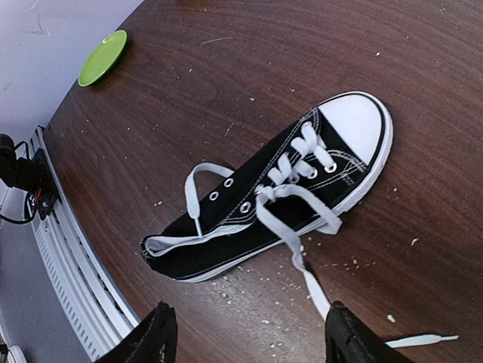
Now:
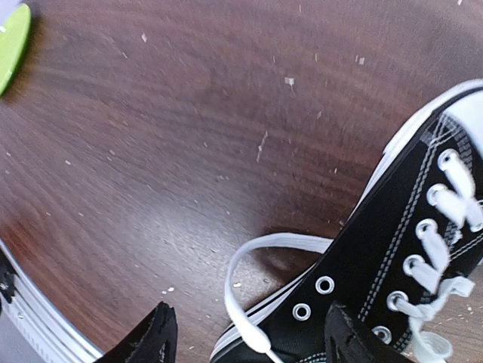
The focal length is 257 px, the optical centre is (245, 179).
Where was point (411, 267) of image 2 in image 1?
[271, 173]
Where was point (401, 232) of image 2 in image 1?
[271, 158]
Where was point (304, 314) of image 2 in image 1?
[214, 197]
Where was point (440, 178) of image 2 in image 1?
[299, 134]
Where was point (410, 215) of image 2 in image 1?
[281, 152]
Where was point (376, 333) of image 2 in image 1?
[245, 205]
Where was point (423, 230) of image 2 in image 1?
[281, 156]
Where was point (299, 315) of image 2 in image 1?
[212, 198]
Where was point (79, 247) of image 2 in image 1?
[116, 177]
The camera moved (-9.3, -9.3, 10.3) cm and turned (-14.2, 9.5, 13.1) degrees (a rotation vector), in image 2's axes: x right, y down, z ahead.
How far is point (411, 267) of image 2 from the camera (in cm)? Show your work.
In image 1: (271, 173)
Lens distortion: too large to triangulate
Estimated depth: about 9.2 cm
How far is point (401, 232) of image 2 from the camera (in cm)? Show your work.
In image 1: (271, 158)
Lens distortion: too large to triangulate
Estimated depth: about 9.9 cm
